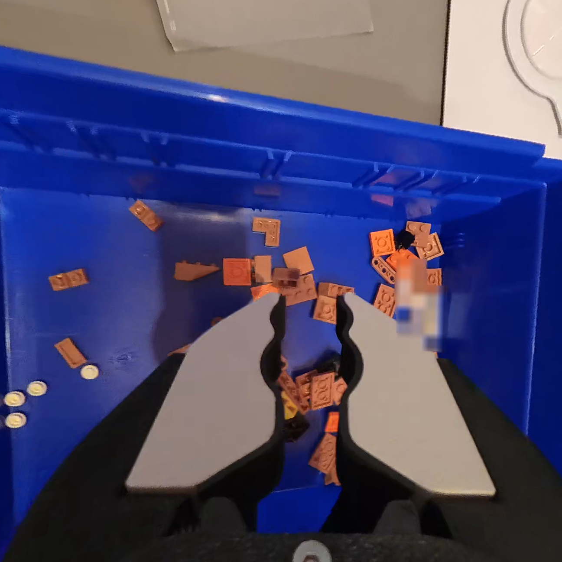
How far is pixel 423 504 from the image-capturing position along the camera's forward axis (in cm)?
5.7

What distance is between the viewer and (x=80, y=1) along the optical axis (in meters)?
0.211

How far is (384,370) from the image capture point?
0.284ft

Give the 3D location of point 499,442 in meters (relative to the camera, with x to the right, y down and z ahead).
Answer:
(0.046, 0.034, 0.066)

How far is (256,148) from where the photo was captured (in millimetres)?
147

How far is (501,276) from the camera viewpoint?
0.631 feet

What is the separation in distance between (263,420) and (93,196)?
0.179m

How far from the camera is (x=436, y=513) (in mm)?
55

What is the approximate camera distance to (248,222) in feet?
0.722

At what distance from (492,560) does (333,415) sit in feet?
0.586

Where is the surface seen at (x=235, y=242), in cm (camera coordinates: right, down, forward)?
(-2.6, -2.2, 21.9)

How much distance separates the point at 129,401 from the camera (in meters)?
0.081

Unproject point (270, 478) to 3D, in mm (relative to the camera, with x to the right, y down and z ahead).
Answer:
(-2, 42, 70)

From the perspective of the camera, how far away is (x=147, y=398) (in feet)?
0.266
